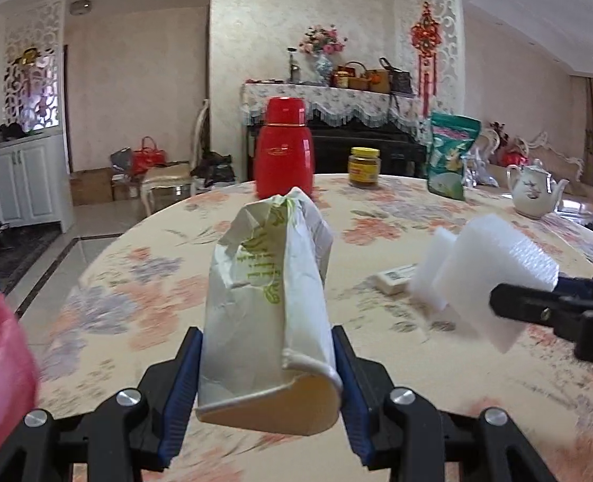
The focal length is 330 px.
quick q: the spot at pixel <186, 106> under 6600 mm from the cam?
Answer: yes
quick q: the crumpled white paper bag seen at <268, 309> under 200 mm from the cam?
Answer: yes
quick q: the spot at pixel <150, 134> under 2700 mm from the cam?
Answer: no
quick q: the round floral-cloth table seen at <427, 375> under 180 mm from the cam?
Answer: no
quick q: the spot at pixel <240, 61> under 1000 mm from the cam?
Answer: no
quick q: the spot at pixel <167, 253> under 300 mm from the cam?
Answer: no
